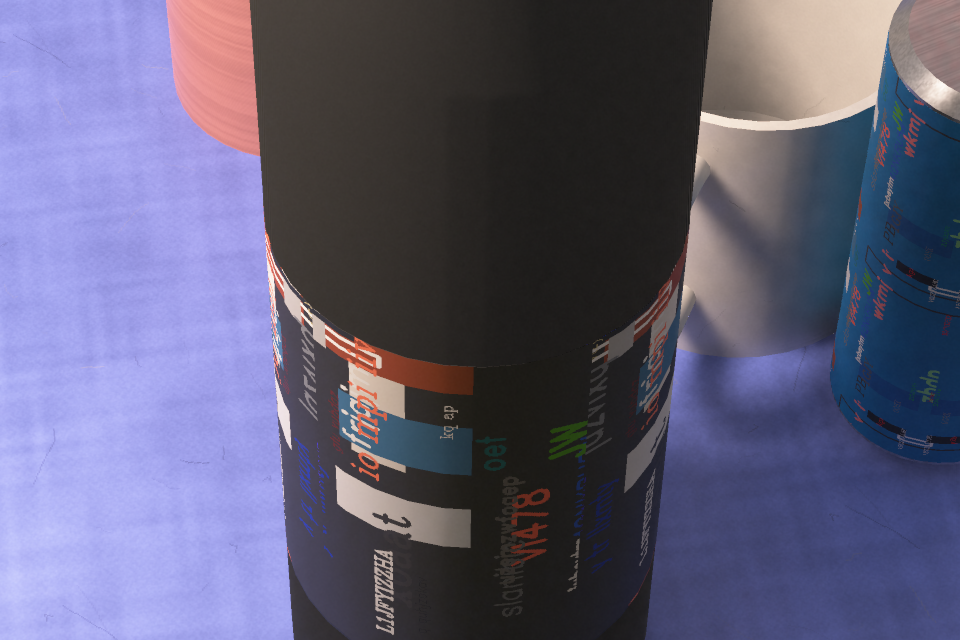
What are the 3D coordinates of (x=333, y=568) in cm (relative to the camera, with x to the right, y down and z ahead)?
(-3.3, 5.6, 65.1)

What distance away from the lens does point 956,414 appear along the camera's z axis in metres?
0.729

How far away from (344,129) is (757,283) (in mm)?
239

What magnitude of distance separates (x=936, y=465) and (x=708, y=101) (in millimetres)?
132

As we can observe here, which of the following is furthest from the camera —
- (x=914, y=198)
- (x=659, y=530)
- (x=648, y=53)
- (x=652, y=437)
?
(x=659, y=530)

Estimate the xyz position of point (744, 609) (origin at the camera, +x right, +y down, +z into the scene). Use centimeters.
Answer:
(6.6, 7.2, 72.2)

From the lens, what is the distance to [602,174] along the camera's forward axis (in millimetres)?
538

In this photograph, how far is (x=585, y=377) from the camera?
0.585 metres

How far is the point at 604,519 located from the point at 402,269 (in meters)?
0.103

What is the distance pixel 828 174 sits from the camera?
2.364 feet

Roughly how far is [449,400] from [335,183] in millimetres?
60

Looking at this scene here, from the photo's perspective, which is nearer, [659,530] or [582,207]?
[582,207]

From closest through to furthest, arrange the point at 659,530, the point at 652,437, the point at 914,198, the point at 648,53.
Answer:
1. the point at 648,53
2. the point at 652,437
3. the point at 914,198
4. the point at 659,530

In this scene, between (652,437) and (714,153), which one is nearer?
(652,437)

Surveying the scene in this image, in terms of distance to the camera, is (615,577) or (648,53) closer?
(648,53)

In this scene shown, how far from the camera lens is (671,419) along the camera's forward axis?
759mm

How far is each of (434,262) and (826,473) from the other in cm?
22.8

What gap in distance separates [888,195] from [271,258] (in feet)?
0.546

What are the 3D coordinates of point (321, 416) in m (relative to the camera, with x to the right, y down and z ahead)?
(-0.033, 0.020, 0.608)

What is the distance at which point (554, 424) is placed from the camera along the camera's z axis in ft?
1.943

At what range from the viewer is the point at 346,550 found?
64.0cm

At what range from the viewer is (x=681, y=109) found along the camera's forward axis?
0.547 meters

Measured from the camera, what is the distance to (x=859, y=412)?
0.746 m
